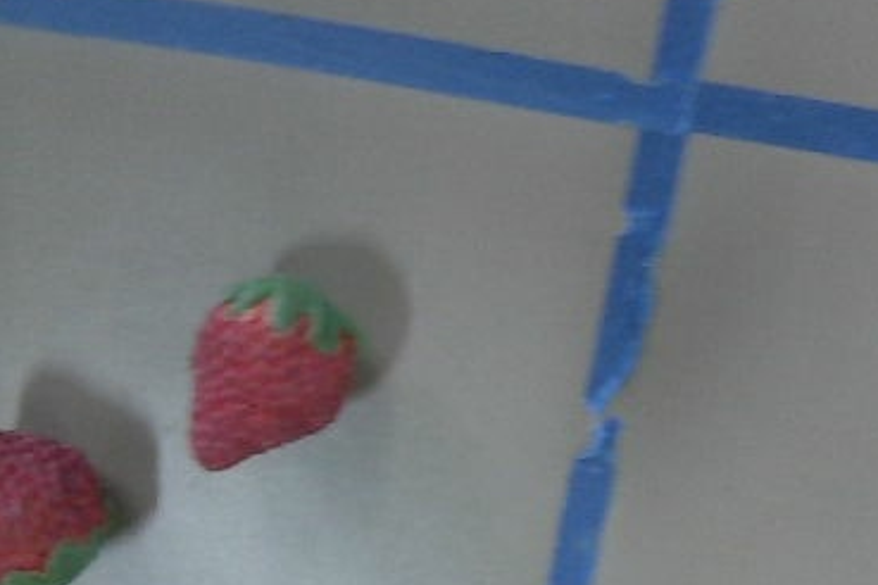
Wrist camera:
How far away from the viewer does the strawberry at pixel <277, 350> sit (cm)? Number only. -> 20.3
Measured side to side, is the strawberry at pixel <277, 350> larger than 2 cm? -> Yes
